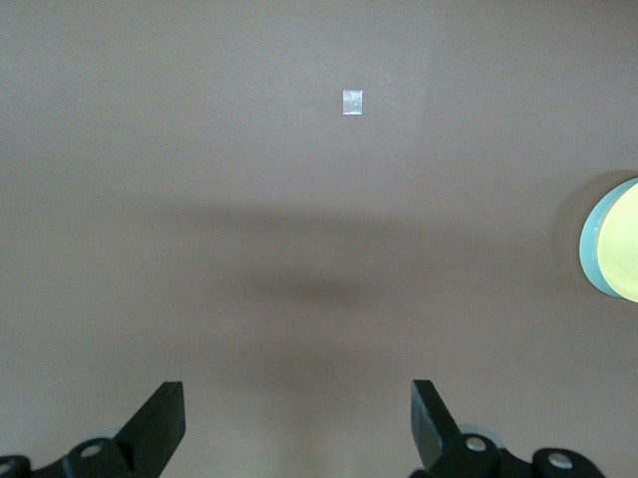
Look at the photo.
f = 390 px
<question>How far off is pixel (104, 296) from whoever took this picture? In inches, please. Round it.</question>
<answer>22 inches</answer>
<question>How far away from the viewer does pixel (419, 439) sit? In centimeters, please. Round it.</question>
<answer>14 centimeters</answer>
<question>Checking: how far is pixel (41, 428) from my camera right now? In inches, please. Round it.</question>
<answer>24 inches</answer>
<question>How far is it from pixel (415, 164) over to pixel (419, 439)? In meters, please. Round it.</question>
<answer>0.43 meters</answer>
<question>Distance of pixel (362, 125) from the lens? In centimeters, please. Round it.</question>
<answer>50 centimeters</answer>
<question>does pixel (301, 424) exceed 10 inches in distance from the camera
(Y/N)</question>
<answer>Y</answer>
